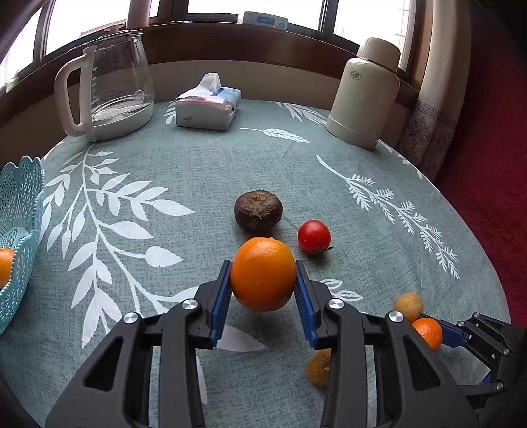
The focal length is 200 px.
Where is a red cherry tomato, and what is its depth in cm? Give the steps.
Location: (313, 235)
Opposite edges: (314, 220), (314, 254)
Size in the image = 254 - 220 = 34 px
Actual size ~ 2.7 cm
Distance = focal length * actual size / size in the image = 200 * 2.7 / 34 = 15.9 cm
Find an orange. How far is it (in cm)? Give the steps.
Location: (264, 269)
Opposite edges: (230, 271), (295, 277)
Size in the image = sqrt((295 - 230)**2 + (277 - 271)**2) = 65 px
Actual size ~ 3.4 cm
Distance = focal length * actual size / size in the image = 200 * 3.4 / 65 = 10.5 cm
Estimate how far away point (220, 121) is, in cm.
28.8
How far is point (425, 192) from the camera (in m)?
0.288
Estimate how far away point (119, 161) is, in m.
0.204
